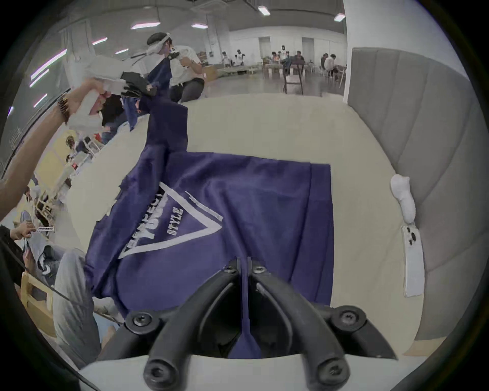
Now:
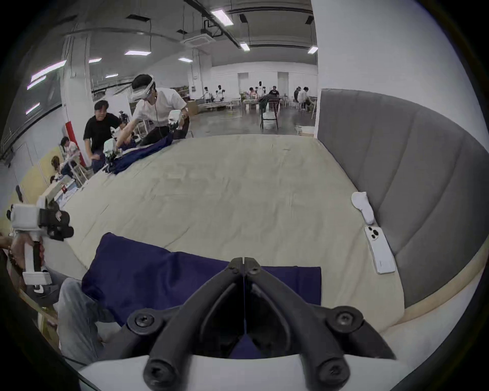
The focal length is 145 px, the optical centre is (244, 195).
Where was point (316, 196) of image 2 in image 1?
[347, 173]
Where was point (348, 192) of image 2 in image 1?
[386, 174]
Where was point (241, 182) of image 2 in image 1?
[250, 147]
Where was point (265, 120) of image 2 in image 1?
[288, 84]
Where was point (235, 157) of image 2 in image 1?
[248, 117]
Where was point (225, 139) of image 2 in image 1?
[240, 99]
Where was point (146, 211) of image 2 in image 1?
hidden
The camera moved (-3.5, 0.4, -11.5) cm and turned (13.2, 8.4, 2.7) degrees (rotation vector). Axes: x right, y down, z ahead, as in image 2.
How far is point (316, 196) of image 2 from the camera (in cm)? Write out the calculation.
Match in image 1: (347, 173)
Lens distortion: too large to triangulate
Depth by eye: about 45.8 cm
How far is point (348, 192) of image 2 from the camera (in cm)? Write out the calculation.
Match in image 1: (386, 174)
Lens distortion: too large to triangulate
Depth by eye: about 46.5 cm
